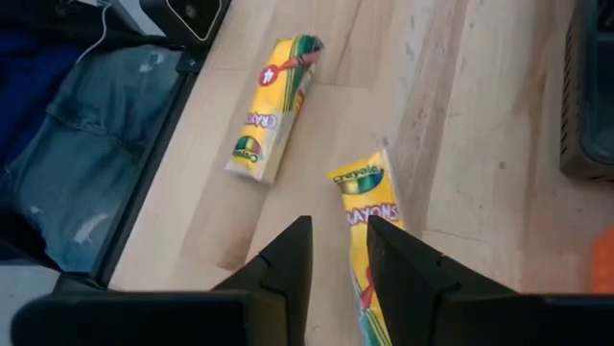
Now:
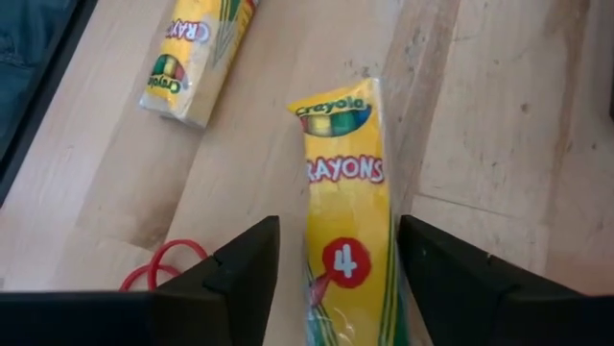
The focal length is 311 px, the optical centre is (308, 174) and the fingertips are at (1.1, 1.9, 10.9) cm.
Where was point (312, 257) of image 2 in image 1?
[358, 274]
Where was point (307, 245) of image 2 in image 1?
[353, 267]
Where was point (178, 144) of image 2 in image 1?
[252, 195]
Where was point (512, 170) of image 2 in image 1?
[494, 210]
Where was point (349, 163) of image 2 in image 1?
[375, 210]
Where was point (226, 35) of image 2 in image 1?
[287, 120]
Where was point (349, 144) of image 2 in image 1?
[372, 197]
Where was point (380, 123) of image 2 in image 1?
[390, 179]
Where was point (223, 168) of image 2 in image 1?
[284, 213]
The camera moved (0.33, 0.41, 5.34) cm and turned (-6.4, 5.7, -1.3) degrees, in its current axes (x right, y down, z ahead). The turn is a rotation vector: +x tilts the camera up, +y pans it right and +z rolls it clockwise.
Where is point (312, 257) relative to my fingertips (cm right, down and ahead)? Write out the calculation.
Same point in image 1: (358, 274)
Lens distortion: small
Without the rotation = (358, 274) rotated by (6.4, -5.7, 1.3) degrees = (324, 237)
Disparity in y = 237 - 257 = -20 px
Pixels from centre = 237 - 174 = 63 px
Depth = (focal length * move down - pixels from centre * move ahead) / disparity = (311 * 0.41 - 63 * 5.34) / (-20) = (127.51 - 336.42) / (-20) = -208.91 / (-20) = 10.4 cm
Right of the camera = (x - centre x) * depth / focal length = (312 - 308) * 10.4 / 311 = 0.1 cm
Down from the camera = (y - centre y) * depth / focal length = (257 - 174) * 10.4 / 311 = 2.8 cm
Offset = (right, down, depth) - fingertips = (0.1, 2.8, 10.4) - (1.1, 1.9, 10.9) = (-1.0, 0.9, -0.5) cm
Is that point where the fingertips would close? yes
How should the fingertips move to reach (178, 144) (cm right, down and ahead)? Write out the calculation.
Same point in image 1: (252, 195)
Lens distortion: small
Without the rotation = (252, 195) rotated by (6.4, -5.7, 1.3) degrees = (219, 159)
Disparity in x = 219 - 178 = 41 px
Pixels from centre = 219 - 308 = -89 px
Depth = (focal length * move right - pixels from centre * move ahead) / disparity = (311 * 0.33 - (-89) * 5.34) / 41 = (102.63 - (-475.26)) / 41 = 577.89 / 41 = 14.1 cm
Right of the camera = (x - centre x) * depth / focal length = (178 - 308) * 14.1 / 311 = -5.9 cm
Down from the camera = (y - centre y) * depth / focal length = (144 - 174) * 14.1 / 311 = -1.4 cm
Offset = (right, down, depth) - fingertips = (-5.9, -1.4, 14.1) - (1.1, 1.9, 10.9) = (-7.0, -3.3, 3.2) cm
Is that point where the fingertips would close? no
